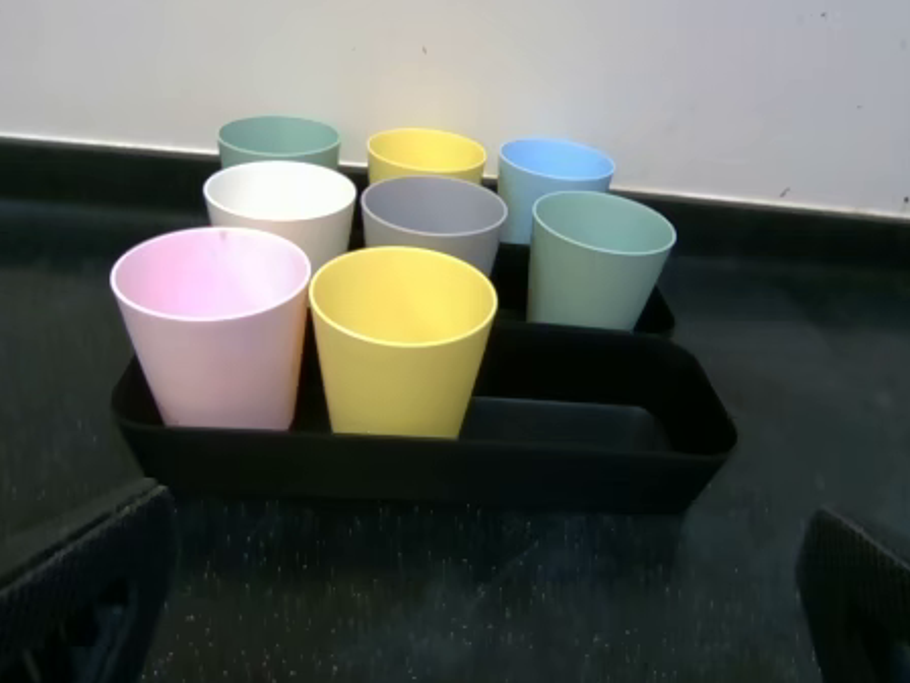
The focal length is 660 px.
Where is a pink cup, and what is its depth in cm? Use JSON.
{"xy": [208, 281], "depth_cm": 30.4}
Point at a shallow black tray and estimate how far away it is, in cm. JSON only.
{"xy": [537, 452], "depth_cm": 27.6}
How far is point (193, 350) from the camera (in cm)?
25.2
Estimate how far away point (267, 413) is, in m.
0.29
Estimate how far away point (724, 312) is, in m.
0.51
